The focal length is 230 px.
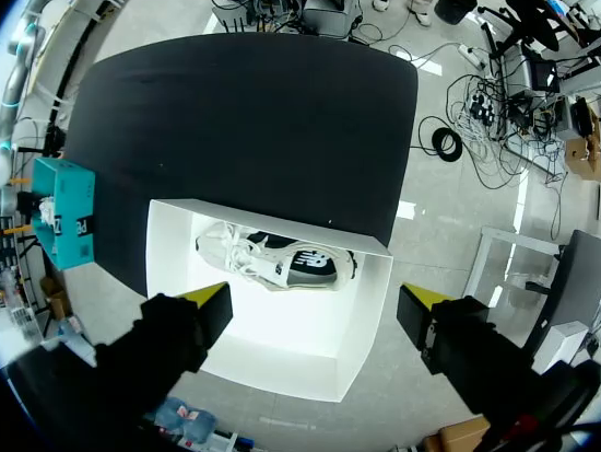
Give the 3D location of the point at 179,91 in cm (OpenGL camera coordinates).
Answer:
(-29.1, 30.8, -42.1)

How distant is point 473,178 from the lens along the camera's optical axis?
3.509 ft

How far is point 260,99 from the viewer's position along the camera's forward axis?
1.333ft

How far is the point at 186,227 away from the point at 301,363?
38.0cm

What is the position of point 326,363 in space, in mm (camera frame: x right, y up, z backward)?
(54, -314, -454)

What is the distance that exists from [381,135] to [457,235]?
109.8cm

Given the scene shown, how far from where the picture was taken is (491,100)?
0.921 metres

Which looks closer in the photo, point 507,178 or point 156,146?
point 156,146

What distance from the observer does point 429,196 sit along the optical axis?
1123mm

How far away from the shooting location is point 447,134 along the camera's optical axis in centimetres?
104.1

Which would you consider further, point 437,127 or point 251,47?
point 437,127

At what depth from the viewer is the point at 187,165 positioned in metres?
0.444

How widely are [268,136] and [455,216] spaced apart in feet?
3.923

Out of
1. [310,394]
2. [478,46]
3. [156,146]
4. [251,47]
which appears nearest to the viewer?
[310,394]

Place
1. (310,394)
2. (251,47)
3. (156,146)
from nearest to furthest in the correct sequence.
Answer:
1. (310,394)
2. (251,47)
3. (156,146)

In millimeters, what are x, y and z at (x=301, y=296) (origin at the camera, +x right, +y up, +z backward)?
(0, -142, -452)

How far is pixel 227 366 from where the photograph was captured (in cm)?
38.4

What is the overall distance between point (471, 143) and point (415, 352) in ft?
4.604

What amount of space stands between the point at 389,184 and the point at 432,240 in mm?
965

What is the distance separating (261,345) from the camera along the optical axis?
1.565ft

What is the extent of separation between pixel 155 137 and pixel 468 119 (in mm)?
1520

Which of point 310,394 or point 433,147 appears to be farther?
point 433,147

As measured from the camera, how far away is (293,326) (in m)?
0.465
